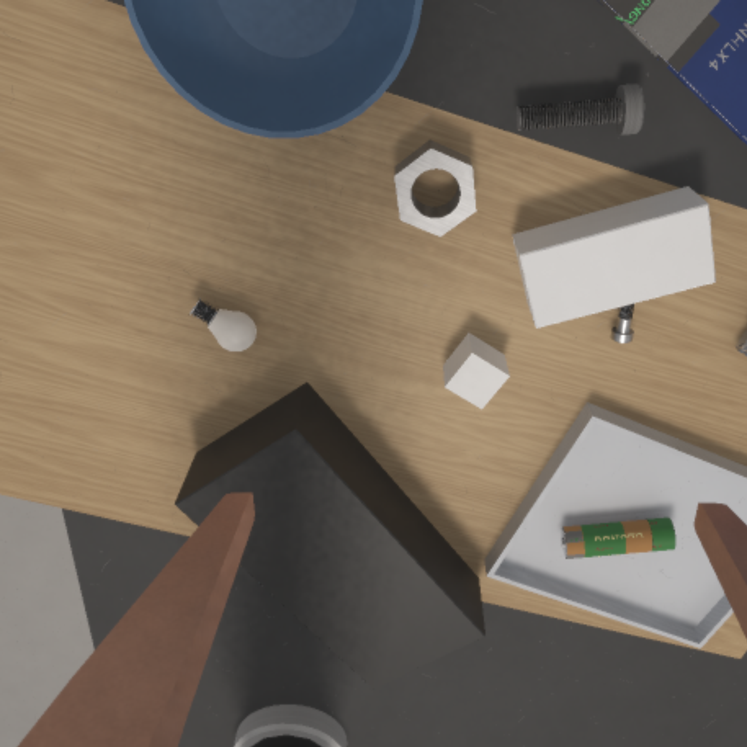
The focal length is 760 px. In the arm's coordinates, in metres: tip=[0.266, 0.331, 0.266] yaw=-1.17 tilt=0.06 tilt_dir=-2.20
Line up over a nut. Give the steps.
Nut: at (435, 213)
Where the gripper would land: (435, 178)
Offset right in the picture ≈ 0.000 m
Offset up in the picture ≈ -0.014 m
Picture right, in the arm's axes = (cos(yaw), sin(yaw)) = (cos(-1.17), sin(-1.17)) = (0.390, -0.921)
Picture up, in the arm's axes = (-sin(yaw), cos(yaw)) = (0.921, 0.390)
Move = offset right * picture right + offset up * picture up = 0.000 * (0.390, -0.921) + (-0.014) * (0.921, 0.390) = (-0.013, -0.005) m
New position = tip + move = (0.266, 0.331) + (-0.013, -0.005) = (0.253, 0.326) m
Distance to move = sqrt((-0.013)^2 + (-0.005)^2) = 0.014 m
Lined up before the move (within 0.02 m)? 0.014 < 0.02, so yes
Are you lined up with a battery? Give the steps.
Battery: at (618, 538)
Where the gripper would land: (435, 178)
Offset right in the picture ≈ 0.122 m
Offset up in the picture ≈ -0.223 m
Picture right, in the arm's axes = (cos(yaw), sin(yaw)) = (cos(-1.17), sin(-1.17)) = (0.390, -0.921)
Picture up, in the arm's axes = (-sin(yaw), cos(yaw)) = (0.921, 0.390)
Move = offset right * picture right + offset up * picture up = 0.122 * (0.390, -0.921) + (-0.223) * (0.921, 0.390) = (-0.158, -0.199) m
New position = tip + move = (0.266, 0.331) + (-0.158, -0.199) = (0.108, 0.132) m
Distance to move = sqrt((-0.158)^2 + (-0.199)^2) = 0.254 m
Lined up (within 0.02 m)? 0.254 >= 0.02, so no
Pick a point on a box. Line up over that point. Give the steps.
Box: at (617, 257)
Where the gripper would land: (435, 178)
Offset right in the picture ≈ 0.092 m
Offset up in the picture ≈ -0.030 m
Picture right, in the arm's axes = (cos(yaw), sin(yaw)) = (cos(-1.17), sin(-1.17)) = (0.390, -0.921)
Picture up, in the arm's axes = (-sin(yaw), cos(yaw)) = (0.921, 0.390)
Move = offset right * picture right + offset up * picture up = 0.092 * (0.390, -0.921) + (-0.030) * (0.921, 0.390) = (0.008, -0.096) m
New position = tip + move = (0.266, 0.331) + (0.008, -0.096) = (0.274, 0.235) m
Distance to move = sqrt(0.008^2 + (-0.096)^2) = 0.096 m
Lined up before the move (within 0.02 m)? 0.096 >= 0.02, so no
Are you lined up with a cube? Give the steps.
Cube: at (474, 371)
Where the gripper would land: (435, 178)
Offset right in the picture ≈ 0.024 m
Offset up in the picture ≈ -0.099 m
Picture right, in the arm's axes = (cos(yaw), sin(yaw)) = (cos(-1.17), sin(-1.17)) = (0.390, -0.921)
Picture up, in the arm's axes = (-sin(yaw), cos(yaw)) = (0.921, 0.390)
Move = offset right * picture right + offset up * picture up = 0.024 * (0.390, -0.921) + (-0.099) * (0.921, 0.390) = (-0.082, -0.061) m
New position = tip + move = (0.266, 0.331) + (-0.082, -0.061) = (0.184, 0.270) m
Distance to move = sqrt((-0.082)^2 + (-0.061)^2) = 0.102 m
Lined up (within 0.02 m)? 0.102 >= 0.02, so no
